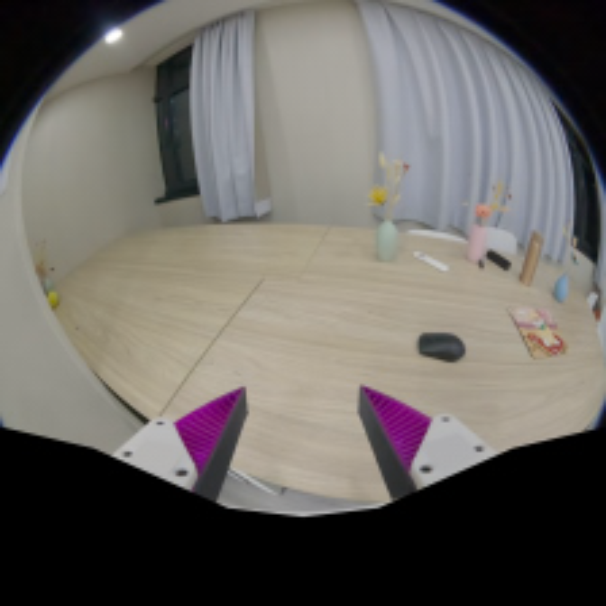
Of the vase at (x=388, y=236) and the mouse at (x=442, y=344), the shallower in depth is the mouse.
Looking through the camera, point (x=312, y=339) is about 48.3 cm away.
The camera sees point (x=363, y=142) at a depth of 108.3 cm.
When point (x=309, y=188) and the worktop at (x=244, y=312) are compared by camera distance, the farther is point (x=309, y=188).
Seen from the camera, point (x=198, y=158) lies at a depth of 122.4 cm.
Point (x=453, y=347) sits 39.3 cm from the camera.
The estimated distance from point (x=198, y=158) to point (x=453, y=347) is 164.5 cm.
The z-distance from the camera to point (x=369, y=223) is 138.5 cm.
